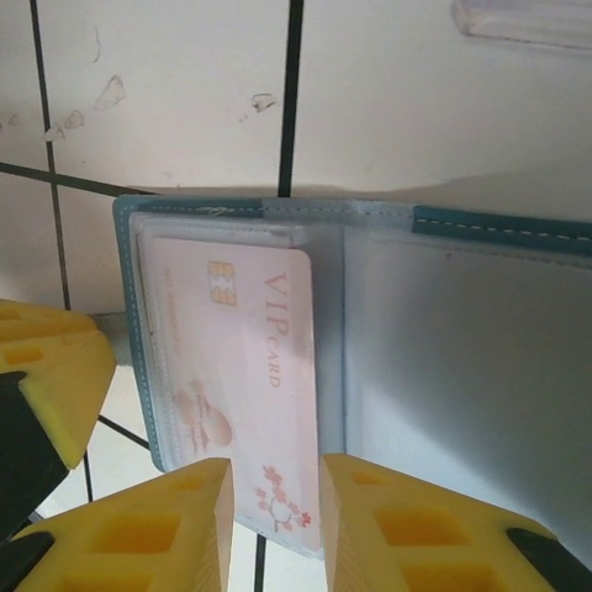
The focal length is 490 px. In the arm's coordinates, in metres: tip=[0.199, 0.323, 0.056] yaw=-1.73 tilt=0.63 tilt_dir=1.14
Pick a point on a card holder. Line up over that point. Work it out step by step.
Card holder: at (489, 344)
Spot straight below the gripper: (367, 393)
Error right in the image ≈ 0.027 m
Error up in the image ≈ 0.020 m
Image right, in the arm's axes = (cos(yaw), sin(yaw)) = (cos(-1.73), sin(-1.73)) = (-0.159, -0.987)
Image up, in the arm's axes = (-sin(yaw), cos(yaw)) = (0.987, -0.159)
Move = error right × image right + error up × image up = 0.027 × (-0.159, -0.987) + 0.020 × (0.987, -0.159) = (0.015, -0.030) m
Target = tip + move = (0.199, 0.323) + (0.015, -0.030) = (0.214, 0.293) m
Distance to move = √(0.015² + (-0.030)²) = 0.034 m
Already lined up (within 0.02 m)? 0.034 ≥ 0.02, so no
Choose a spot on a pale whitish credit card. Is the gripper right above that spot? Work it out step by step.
Pale whitish credit card: at (233, 339)
Spot straight below the gripper: (367, 393)
Error right in the image ≈ -0.034 m
Error up in the image ≈ 0.012 m
Image right, in the arm's axes = (cos(yaw), sin(yaw)) = (cos(-1.73), sin(-1.73)) = (-0.159, -0.987)
Image up, in the arm's axes = (-sin(yaw), cos(yaw)) = (0.987, -0.159)
Move = error right × image right + error up × image up = -0.034 × (-0.159, -0.987) + 0.012 × (0.987, -0.159) = (0.017, 0.032) m
Target = tip + move = (0.199, 0.323) + (0.017, 0.032) = (0.216, 0.355) m
Distance to move = √(0.017² + 0.032²) = 0.036 m
Lined up (within 0.02 m)? 0.036 ≥ 0.02, so no
